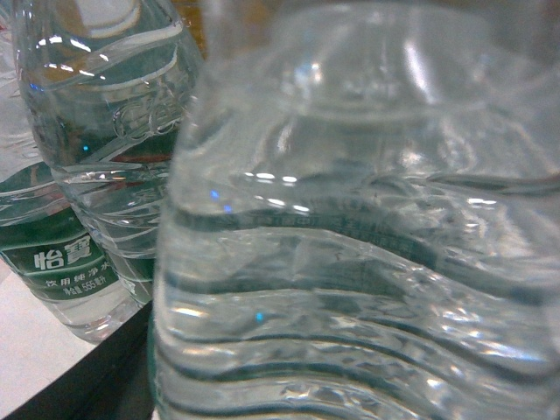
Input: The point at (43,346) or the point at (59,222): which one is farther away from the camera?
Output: The point at (43,346) is more distant.
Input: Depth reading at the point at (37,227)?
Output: The depth is 14.3 centimetres.
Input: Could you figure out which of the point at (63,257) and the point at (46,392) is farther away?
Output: The point at (63,257).
